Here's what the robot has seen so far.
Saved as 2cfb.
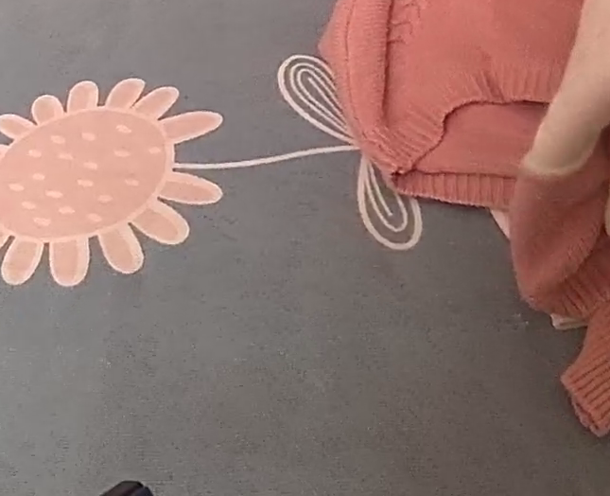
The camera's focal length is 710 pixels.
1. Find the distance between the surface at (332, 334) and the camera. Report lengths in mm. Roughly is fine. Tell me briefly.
Maybe 286 mm.
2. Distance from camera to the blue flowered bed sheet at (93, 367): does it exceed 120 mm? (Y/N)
Y
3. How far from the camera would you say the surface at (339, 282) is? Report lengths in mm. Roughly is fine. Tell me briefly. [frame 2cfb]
Looks like 302 mm.
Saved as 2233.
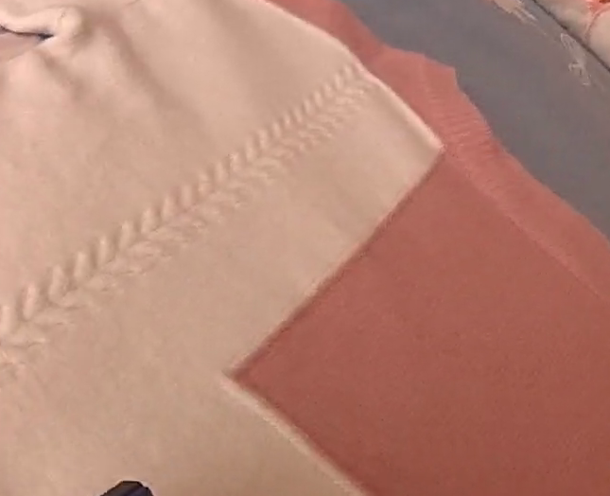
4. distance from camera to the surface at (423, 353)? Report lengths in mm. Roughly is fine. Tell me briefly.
The camera is 257 mm from the surface at (423, 353).
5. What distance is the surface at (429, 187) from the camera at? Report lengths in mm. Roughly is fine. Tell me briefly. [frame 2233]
Estimated at 329 mm.
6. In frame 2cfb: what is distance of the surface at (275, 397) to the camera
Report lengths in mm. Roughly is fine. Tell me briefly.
Looks like 270 mm.
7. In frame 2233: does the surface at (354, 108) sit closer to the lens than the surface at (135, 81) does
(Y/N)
N
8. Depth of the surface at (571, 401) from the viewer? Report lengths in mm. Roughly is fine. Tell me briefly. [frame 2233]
I'd say 278 mm.
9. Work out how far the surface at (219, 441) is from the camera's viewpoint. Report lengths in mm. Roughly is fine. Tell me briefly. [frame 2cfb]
It's about 259 mm away.
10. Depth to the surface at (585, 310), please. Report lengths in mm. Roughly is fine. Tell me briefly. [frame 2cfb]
I'd say 275 mm.
